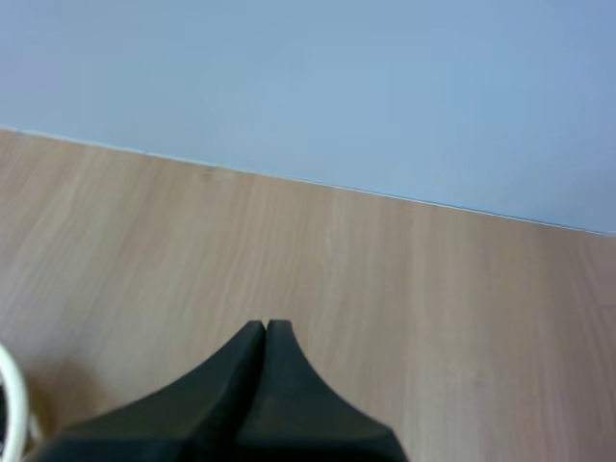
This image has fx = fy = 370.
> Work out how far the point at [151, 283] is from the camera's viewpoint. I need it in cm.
Roughly 32.3 centimetres.
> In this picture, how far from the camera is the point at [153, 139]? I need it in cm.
Roughly 36.9 centimetres.
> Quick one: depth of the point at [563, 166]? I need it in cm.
Roughly 31.2 centimetres.
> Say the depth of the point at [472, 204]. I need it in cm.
Roughly 37.4 centimetres.
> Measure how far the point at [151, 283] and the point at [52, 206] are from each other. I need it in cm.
Roughly 13.4 centimetres.
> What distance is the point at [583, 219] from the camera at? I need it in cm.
Roughly 36.7 centimetres.
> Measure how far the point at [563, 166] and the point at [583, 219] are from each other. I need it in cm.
Roughly 9.1 centimetres.
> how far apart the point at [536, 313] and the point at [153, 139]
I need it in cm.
Roughly 39.6 centimetres.
